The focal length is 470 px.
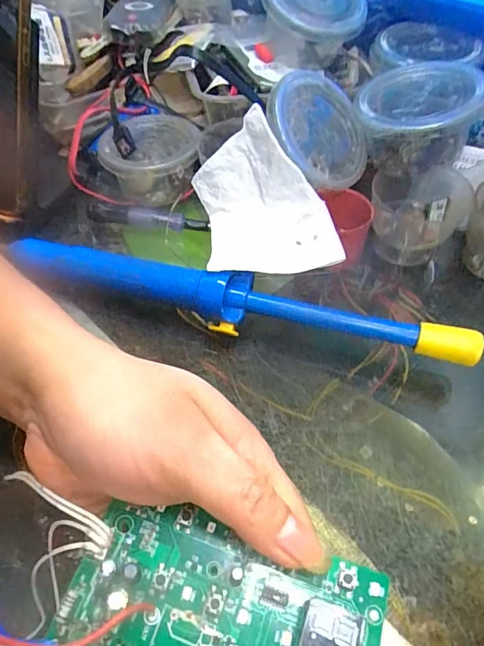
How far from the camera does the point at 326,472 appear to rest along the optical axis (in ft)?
0.801

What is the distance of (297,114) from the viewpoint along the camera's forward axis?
30.8 centimetres

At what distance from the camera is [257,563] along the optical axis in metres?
0.176

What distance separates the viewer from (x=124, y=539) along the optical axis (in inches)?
7.02

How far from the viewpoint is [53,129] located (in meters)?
0.405

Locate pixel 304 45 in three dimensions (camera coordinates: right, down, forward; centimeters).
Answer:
(4.8, -21.7, 37.8)

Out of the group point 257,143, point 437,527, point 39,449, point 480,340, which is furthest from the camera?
point 257,143

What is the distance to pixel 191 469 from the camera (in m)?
0.163

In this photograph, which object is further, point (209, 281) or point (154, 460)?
point (209, 281)

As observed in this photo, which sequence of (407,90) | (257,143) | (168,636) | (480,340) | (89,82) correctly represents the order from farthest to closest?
(89,82), (407,90), (257,143), (480,340), (168,636)

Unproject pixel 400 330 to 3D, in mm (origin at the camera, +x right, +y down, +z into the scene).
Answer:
(90, 5, 269)

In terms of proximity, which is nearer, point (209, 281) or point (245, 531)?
point (245, 531)

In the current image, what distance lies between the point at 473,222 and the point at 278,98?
15.5 cm

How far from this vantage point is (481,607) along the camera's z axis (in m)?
0.208

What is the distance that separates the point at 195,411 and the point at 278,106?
21.3 centimetres

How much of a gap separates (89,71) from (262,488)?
0.378 meters

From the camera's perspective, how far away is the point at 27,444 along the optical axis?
7.78 inches

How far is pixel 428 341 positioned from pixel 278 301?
88mm

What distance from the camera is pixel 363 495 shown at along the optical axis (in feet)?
0.773

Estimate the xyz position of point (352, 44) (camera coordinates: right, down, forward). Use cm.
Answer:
(8.7, -22.1, 38.6)

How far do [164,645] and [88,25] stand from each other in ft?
1.581

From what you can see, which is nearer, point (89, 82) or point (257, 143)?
point (257, 143)

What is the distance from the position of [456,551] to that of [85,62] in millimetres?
445
